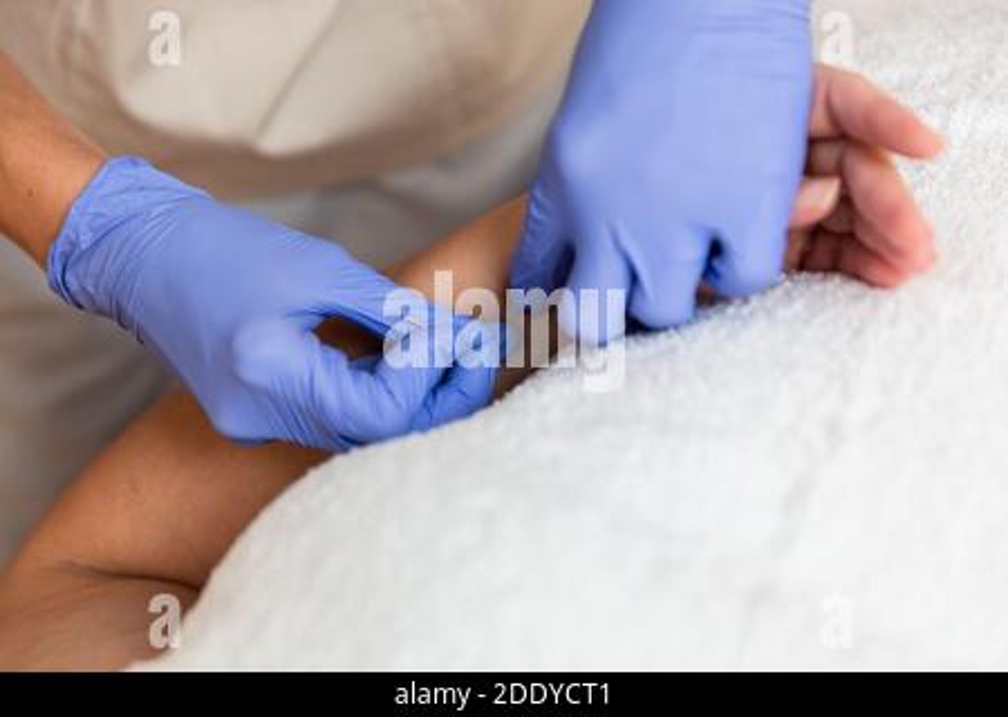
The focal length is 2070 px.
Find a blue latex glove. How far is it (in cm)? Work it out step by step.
Location: (252, 314)
Endpoints: (68, 216), (458, 417)
Size in pixels = sqrt((458 - 68)**2 + (417 - 216)**2) = 439 px
True size ~ 16.0 cm
Distance from the camera = focal length * true size / size in pixels = 2070 * 16.0 / 439 = 75.4 cm
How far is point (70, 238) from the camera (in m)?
0.791
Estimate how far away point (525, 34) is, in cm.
91.2
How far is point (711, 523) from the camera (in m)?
0.624
